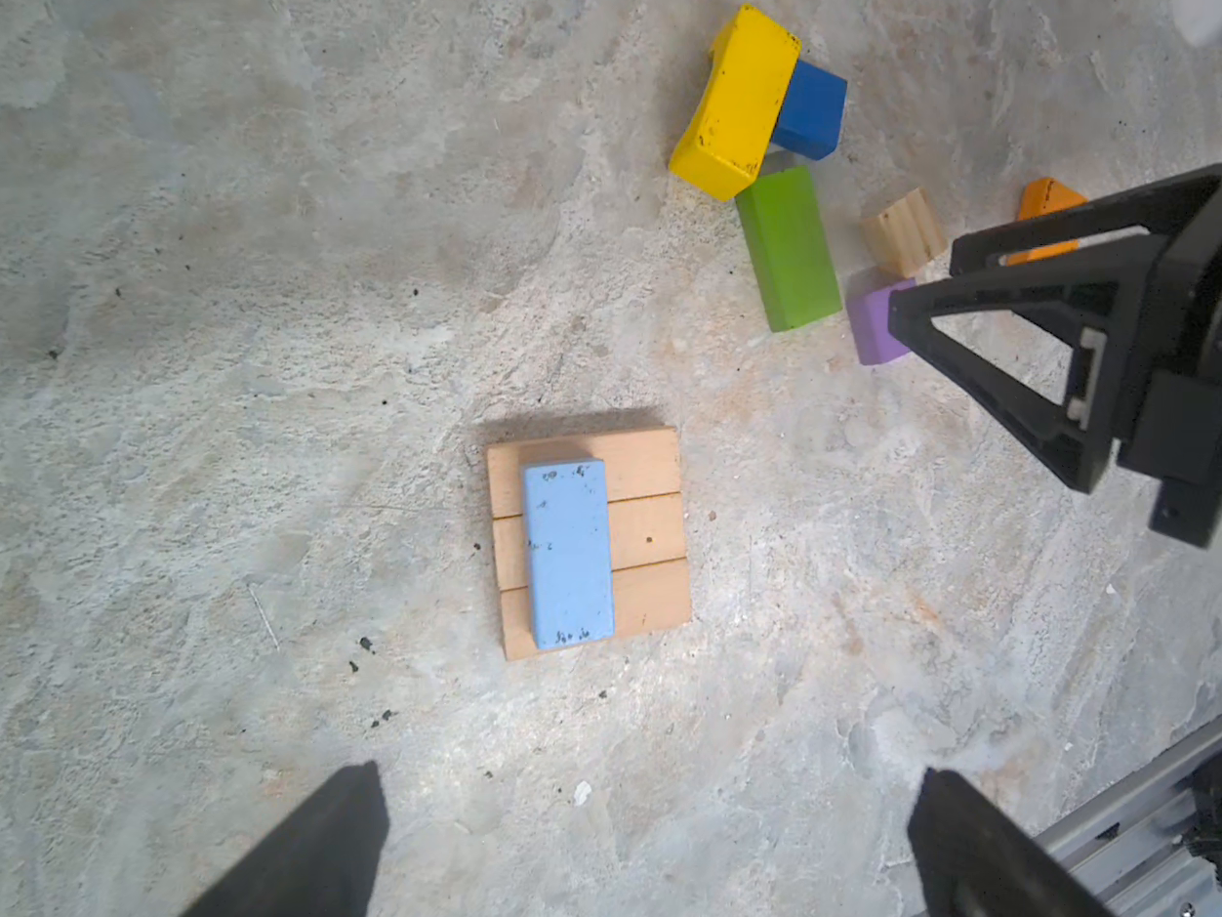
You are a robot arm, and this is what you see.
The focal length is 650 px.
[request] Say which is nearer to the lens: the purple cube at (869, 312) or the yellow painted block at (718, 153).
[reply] The yellow painted block
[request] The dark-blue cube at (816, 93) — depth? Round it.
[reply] 28cm
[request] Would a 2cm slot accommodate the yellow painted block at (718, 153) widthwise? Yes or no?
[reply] No
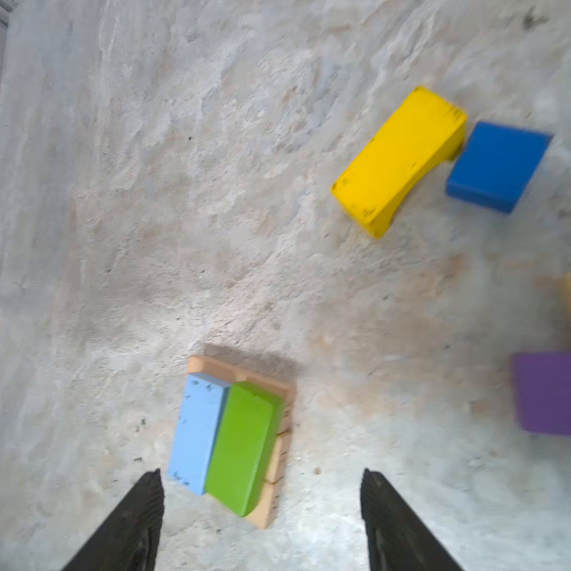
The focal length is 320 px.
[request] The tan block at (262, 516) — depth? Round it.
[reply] 18cm
